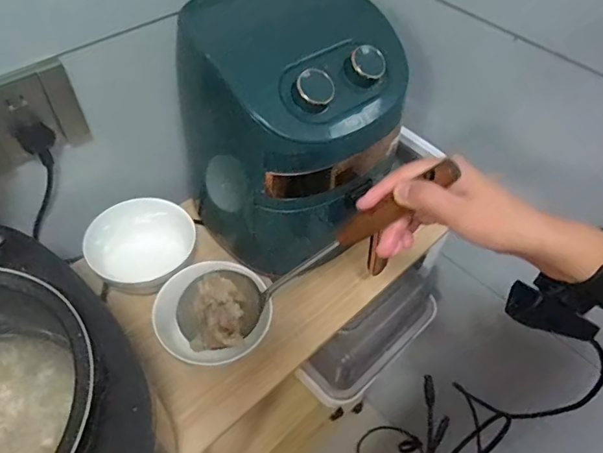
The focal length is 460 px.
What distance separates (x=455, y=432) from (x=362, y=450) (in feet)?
0.729

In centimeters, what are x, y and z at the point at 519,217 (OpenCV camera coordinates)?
(15.6, -0.7, 32.7)

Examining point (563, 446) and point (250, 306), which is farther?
point (563, 446)

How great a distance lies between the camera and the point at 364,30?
47.6cm

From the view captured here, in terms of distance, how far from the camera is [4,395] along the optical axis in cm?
38.3

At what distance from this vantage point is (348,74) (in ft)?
1.529

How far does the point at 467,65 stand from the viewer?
596 mm

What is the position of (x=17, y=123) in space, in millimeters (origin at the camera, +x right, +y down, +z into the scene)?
(-275, -100, 442)

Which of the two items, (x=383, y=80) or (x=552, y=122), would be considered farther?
(x=552, y=122)

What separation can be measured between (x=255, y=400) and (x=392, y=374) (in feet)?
1.932

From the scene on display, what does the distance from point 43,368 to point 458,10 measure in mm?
587

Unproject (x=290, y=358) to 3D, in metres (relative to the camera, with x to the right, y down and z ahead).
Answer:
(-0.013, 0.159, 0.550)

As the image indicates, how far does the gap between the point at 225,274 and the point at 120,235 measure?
141mm

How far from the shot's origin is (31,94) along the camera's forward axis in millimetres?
438

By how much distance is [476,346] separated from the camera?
843 mm

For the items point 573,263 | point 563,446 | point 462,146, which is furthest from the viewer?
point 563,446

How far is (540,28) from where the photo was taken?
0.486 m

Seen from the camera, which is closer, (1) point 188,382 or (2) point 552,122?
(1) point 188,382

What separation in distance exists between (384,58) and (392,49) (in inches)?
1.01

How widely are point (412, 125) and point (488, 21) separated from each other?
216mm

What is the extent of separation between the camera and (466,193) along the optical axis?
33.1cm

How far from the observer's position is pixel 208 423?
0.482 meters

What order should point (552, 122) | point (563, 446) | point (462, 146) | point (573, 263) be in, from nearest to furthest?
point (573, 263) → point (552, 122) → point (462, 146) → point (563, 446)
